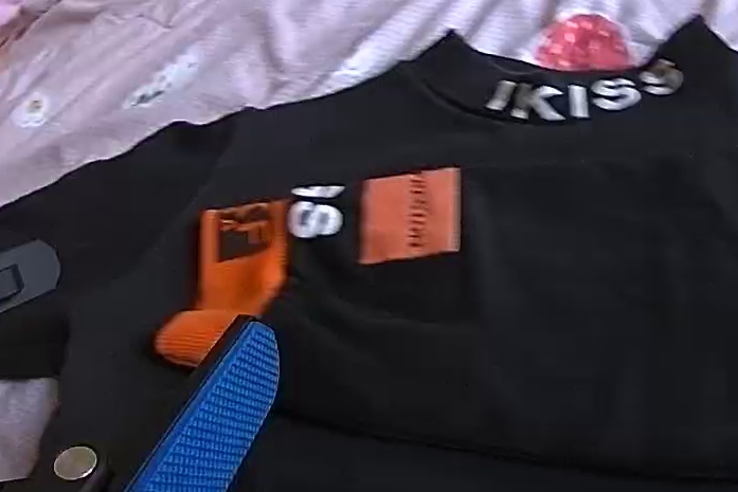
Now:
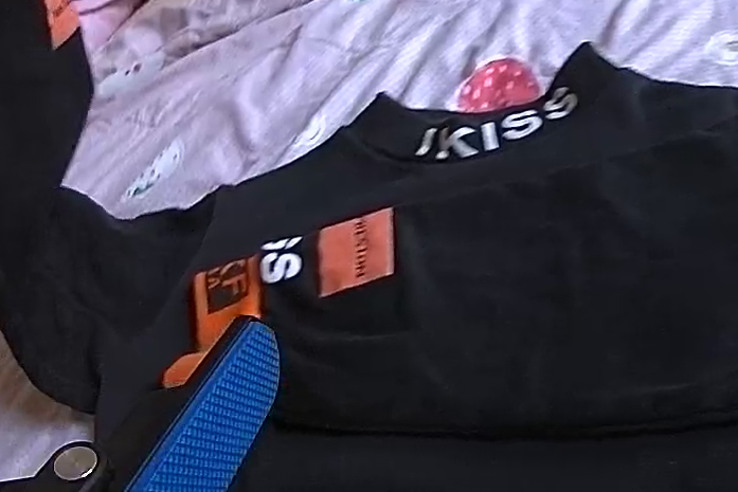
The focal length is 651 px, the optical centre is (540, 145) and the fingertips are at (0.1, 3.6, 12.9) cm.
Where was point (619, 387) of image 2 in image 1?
[723, 427]
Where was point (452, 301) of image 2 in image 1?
[526, 294]
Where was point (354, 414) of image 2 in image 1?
[393, 417]
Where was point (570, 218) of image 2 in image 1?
[669, 215]
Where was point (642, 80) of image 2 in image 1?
out of view
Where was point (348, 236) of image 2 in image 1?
[402, 194]
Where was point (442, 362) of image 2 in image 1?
[510, 368]
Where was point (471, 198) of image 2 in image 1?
[553, 172]
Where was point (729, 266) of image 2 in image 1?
out of view
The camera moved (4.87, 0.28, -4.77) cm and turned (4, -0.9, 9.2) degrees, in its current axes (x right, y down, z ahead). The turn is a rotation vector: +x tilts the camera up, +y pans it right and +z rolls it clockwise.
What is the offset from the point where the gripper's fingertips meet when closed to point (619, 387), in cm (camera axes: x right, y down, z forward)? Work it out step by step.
Same point in image 1: (723, 427)
Lens distortion: too large to triangulate
Depth: about 23.4 cm
Right of the camera: about 3.0 cm
Down from the camera: about 9.2 cm
From the fingertips = (right, down, depth) - fingertips = (3.0, 9.2, 23.4) - (0.1, 3.6, 12.9) = (2.9, 5.6, 10.5) cm
Between the fingers? no
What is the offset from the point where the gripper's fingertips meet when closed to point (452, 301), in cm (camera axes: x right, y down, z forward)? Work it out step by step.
Same point in image 1: (526, 294)
Lens distortion: small
Without the rotation = (526, 294) rotated by (-4, 0.9, -9.2) degrees = (564, 342)
Disparity in x = 564 - 452 = 112 px
Pixels from centre = 564 - 540 = 24 px
Depth = (focal length * move right - pixels from centre * move ahead) / disparity = (651 * 4.87 - 24 * (-4.77)) / 112 = (3170.37 - (-114.48)) / 112 = 3284.85 / 112 = 29.3 cm
Right of the camera: about -4.0 cm
Down from the camera: about 7.2 cm
From the fingertips = (right, down, depth) - fingertips = (-4.0, 7.2, 29.3) - (0.1, 3.6, 12.9) = (-4.1, 3.6, 16.4) cm
Between the fingers? no
